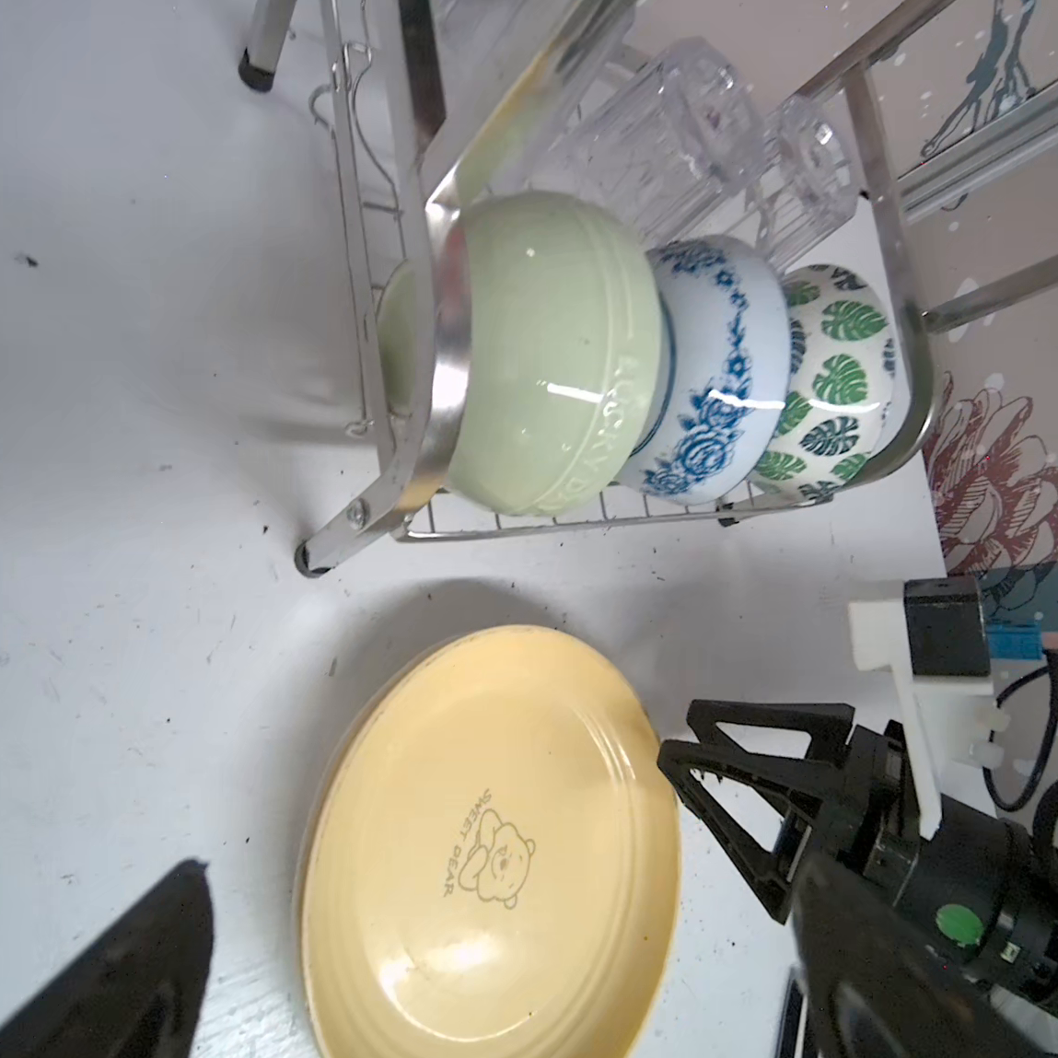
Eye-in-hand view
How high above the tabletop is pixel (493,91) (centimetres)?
18.3 cm.
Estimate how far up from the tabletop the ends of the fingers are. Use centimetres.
19.2 cm.
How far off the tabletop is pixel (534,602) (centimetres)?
0.0 cm.
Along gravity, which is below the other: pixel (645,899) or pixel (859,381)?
Pixel (645,899).
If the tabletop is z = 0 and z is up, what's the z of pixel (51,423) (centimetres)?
0.0 cm.
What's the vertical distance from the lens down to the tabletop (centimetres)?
27.8 cm.
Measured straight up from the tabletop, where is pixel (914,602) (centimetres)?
16.7 cm.
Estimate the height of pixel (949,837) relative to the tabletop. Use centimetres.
15.6 cm.
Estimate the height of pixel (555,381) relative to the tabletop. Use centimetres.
14.0 cm.
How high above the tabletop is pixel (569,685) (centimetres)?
2.5 cm.
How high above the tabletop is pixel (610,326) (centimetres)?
15.0 cm.
